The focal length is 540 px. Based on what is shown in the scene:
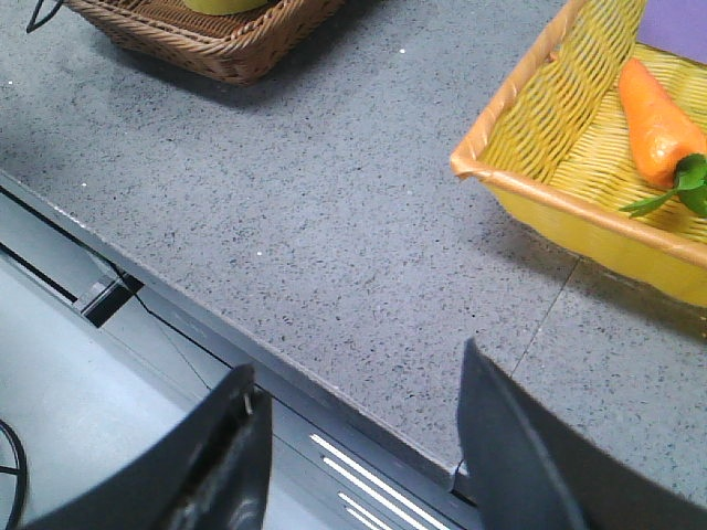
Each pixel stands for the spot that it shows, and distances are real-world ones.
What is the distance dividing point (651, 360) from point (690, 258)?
0.258 feet

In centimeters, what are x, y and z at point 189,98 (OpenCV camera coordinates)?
(-14.0, -13.4, 47.7)

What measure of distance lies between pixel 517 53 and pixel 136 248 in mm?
351

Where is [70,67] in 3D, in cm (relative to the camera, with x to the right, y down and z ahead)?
(-26.6, -17.5, 52.2)

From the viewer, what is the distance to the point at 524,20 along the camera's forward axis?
0.501 m

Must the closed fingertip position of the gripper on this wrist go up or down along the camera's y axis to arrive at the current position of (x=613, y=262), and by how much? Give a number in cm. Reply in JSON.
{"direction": "up", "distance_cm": 2.7}

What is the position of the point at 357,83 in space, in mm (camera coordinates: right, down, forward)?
(6, -145, 468)

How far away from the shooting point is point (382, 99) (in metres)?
0.453

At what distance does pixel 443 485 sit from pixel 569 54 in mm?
297

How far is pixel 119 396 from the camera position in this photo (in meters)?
1.213

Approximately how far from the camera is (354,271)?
35.3 cm

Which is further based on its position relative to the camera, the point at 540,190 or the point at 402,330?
the point at 402,330

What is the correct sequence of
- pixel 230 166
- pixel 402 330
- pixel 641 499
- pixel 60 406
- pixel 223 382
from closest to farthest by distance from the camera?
1. pixel 641 499
2. pixel 223 382
3. pixel 402 330
4. pixel 230 166
5. pixel 60 406

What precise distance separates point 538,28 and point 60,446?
3.928 feet

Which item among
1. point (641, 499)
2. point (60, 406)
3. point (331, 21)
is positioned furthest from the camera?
point (60, 406)

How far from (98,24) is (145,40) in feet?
0.221

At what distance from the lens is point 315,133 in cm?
43.6

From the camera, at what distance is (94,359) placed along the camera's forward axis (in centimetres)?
127.5

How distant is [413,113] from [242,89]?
6.03 inches

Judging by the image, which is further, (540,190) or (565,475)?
(540,190)

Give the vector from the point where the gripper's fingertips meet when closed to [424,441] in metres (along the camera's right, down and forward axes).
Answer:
(0.036, 0.067, 0.168)

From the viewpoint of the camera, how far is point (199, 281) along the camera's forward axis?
0.360 metres

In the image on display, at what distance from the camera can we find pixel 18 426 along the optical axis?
1198mm

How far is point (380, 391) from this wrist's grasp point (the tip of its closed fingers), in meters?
0.192

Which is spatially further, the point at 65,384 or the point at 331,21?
the point at 65,384

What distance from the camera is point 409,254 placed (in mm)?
357

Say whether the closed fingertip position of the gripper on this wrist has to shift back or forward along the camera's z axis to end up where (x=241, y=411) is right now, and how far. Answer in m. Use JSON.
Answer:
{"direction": "back", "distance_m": 0.022}
